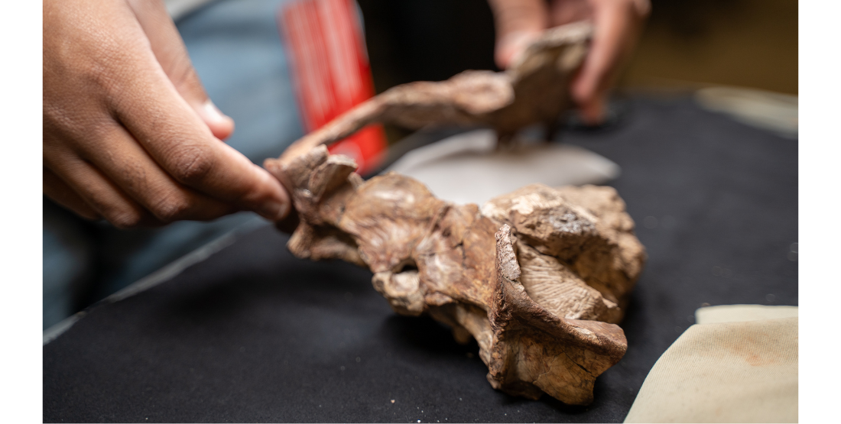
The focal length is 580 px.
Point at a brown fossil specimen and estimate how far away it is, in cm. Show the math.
Location: (489, 251)
Edges: (342, 117), (624, 348)
Span in pixels = √((624 − 342)² + (348 − 117)²) = 365 px
Actual span ≈ 15.8 cm
Distance from the camera = focal length × actual span ÷ span in pixels = 580 × 15.8 ÷ 365 = 25.1 cm
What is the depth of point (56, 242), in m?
0.317
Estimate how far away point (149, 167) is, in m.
0.259
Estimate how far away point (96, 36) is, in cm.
24.8
